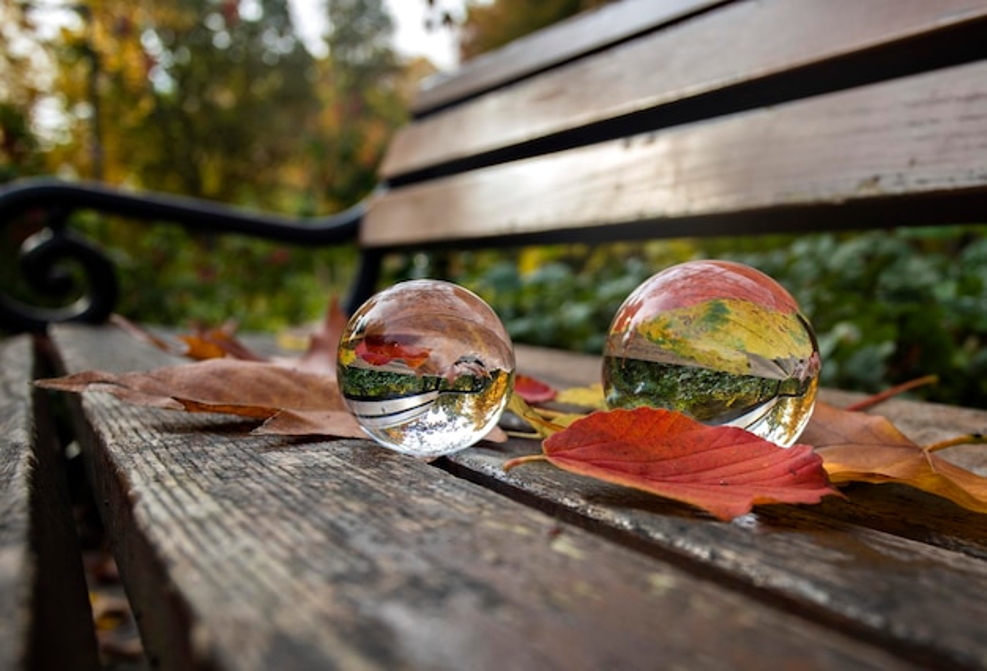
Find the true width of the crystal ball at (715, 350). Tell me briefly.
The physical width of the crystal ball at (715, 350) comes out to 7.8 centimeters.
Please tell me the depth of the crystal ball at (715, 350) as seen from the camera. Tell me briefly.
Relative to the camera, the crystal ball at (715, 350) sits at a depth of 41.0 centimeters.
